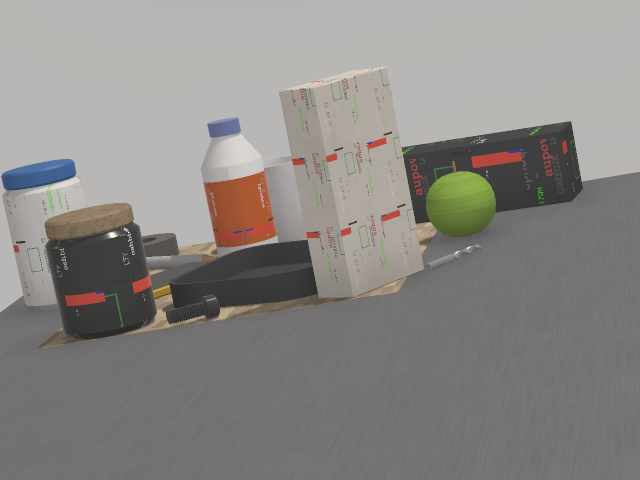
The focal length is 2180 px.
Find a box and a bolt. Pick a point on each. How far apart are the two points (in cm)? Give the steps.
Box: at (352, 182), depth ≈ 174.7 cm
Bolt: at (195, 310), depth ≈ 176.5 cm
Offset in the image plane ≈ 16.3 cm
Depth offset = 176.5 - 174.7 = 1.8 cm
Total distance = sqrt(offset in the image plane^2 + depth offset^2) = sqrt(16.3^2 + 1.8^2) = 16.4 cm
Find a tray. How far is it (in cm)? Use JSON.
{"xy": [250, 266], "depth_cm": 196.1}
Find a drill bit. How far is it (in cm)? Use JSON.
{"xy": [451, 257], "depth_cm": 181.9}
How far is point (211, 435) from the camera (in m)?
1.374
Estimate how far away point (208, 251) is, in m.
2.138
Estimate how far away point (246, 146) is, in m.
2.035
